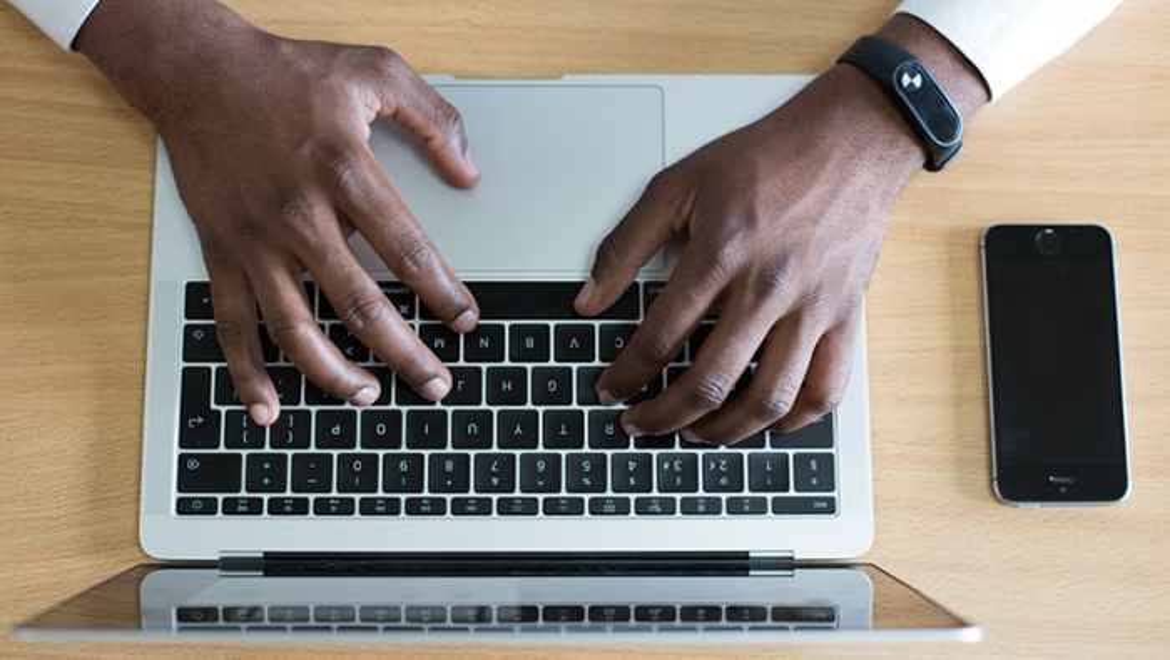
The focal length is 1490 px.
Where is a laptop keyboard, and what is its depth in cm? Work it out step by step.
Pixel: (477, 428)
Endpoints: (181, 413), (833, 443)
Span in the image = √((833 - 181)² + (443 - 413)²) = 653 px
Actual span ≈ 27.8 cm
Distance from the camera = focal length × actual span / span in the image = 1490 × 27.8 / 653 = 63.4 cm
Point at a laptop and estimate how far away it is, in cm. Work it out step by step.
Pixel: (500, 436)
Endpoints: (146, 450), (868, 410)
Span in the image = √((868 - 146)² + (450 - 410)²) = 723 px
Actual span ≈ 30.7 cm
Distance from the camera = focal length × actual span / span in the image = 1490 × 30.7 / 723 = 63.3 cm
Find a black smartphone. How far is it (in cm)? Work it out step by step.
Pixel: (1055, 365)
Endpoints: (1045, 228), (1065, 502)
Span in the image = √((1065 - 1045)² + (502 - 228)²) = 275 px
Actual span ≈ 12.0 cm
Distance from the camera = focal length × actual span / span in the image = 1490 × 12.0 / 275 = 65.0 cm
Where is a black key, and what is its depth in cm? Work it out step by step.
Pixel: (542, 301)
Endpoints: (475, 298), (637, 306)
Span in the image = √((637 - 475)² + (306 - 298)²) = 162 px
Actual span ≈ 7.0 cm
Distance from the camera = focal length × actual span / span in the image = 1490 × 7.0 / 162 = 64.4 cm
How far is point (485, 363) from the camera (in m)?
0.636
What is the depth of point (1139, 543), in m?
0.642
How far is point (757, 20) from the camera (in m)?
0.675
